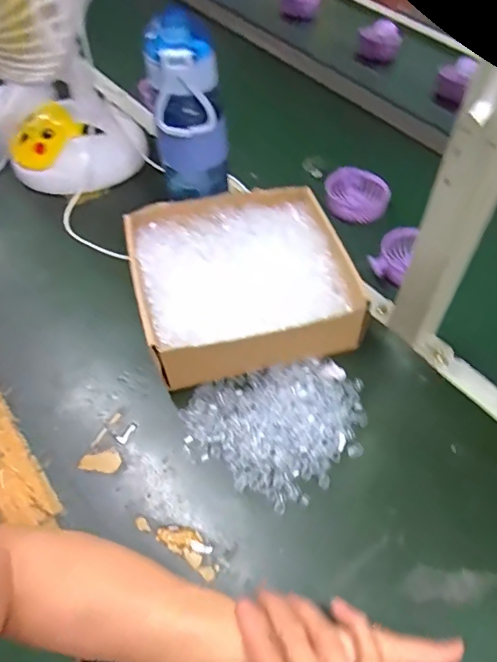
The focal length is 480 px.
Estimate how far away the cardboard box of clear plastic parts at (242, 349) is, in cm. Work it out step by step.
Edge pixels: (139, 314), (355, 267)
Real size ≈ 23.9 cm
Apparent size = √((355 - 139)² + (314 - 267)²) = 221 px
Depth = focal length × real size / apparent size = 480 × 23.9 / 221 = 51.9 cm
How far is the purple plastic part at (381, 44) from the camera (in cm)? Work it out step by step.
Edge pixels: (378, 18), (378, 65)
Real size ≈ 10.0 cm
Apparent size = 65 - 18 = 47 px
Depth = focal length × real size / apparent size = 480 × 10.0 / 47 = 102.1 cm
